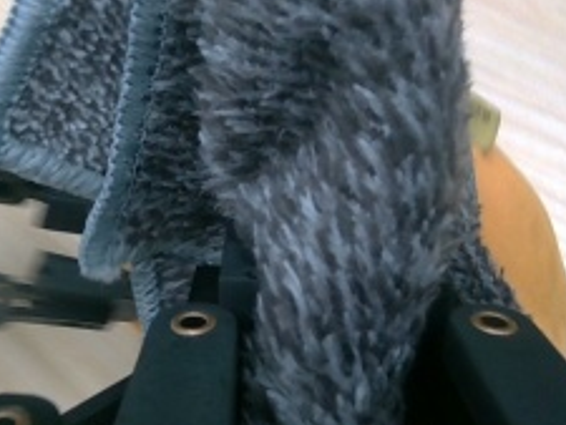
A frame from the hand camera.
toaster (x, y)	can't see any toaster
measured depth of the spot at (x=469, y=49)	27.1 centimeters
